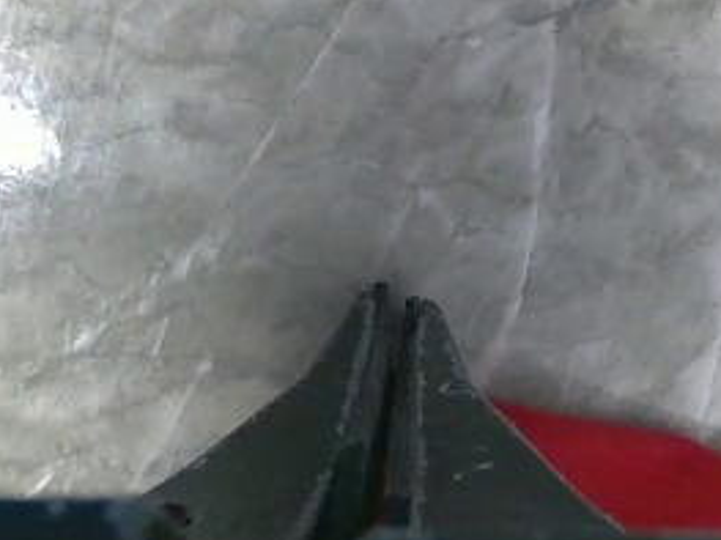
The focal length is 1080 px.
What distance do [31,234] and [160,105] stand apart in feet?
0.08

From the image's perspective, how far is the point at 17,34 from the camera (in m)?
0.13

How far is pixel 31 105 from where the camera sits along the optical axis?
13.4 centimetres

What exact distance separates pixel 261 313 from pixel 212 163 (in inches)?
0.93

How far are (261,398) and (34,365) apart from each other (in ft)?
0.10

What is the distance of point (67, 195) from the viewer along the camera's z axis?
140mm

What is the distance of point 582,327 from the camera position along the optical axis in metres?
0.16

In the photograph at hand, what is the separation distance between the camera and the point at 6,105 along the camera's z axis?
0.13 meters

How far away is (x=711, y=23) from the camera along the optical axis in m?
0.14

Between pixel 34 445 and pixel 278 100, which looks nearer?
pixel 278 100

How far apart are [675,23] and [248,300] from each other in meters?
0.07

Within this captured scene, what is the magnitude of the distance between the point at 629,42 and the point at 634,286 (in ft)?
0.12

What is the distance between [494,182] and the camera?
14.6 centimetres

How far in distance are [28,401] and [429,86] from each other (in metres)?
0.07

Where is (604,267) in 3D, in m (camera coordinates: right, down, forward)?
(0.036, 0.000, 0.155)

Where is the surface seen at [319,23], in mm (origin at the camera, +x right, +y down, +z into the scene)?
(-5, -31, 133)

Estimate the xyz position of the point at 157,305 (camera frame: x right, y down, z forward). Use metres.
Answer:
(-0.027, 0.005, 0.149)

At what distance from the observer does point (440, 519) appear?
0.08m

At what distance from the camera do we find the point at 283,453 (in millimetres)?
92
